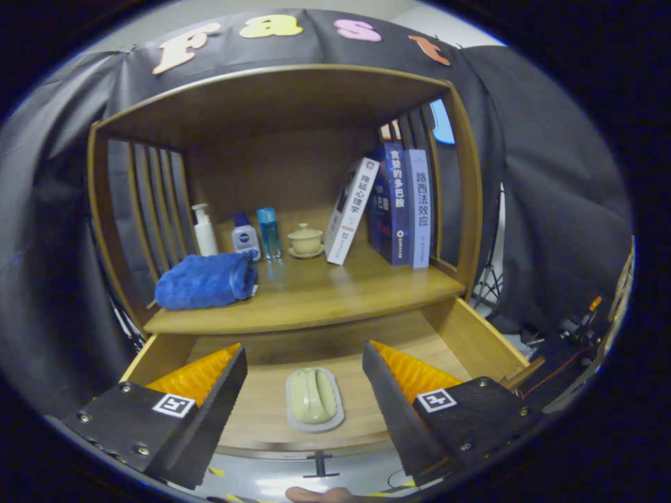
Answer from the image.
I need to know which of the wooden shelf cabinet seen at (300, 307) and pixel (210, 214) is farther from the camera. Pixel (210, 214)
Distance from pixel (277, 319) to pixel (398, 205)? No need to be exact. Around 12 inches
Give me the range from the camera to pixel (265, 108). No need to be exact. Around 13 inches
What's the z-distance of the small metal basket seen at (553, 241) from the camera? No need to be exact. Not in the image
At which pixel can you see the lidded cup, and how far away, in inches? (305, 240), 20 inches
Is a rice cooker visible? No
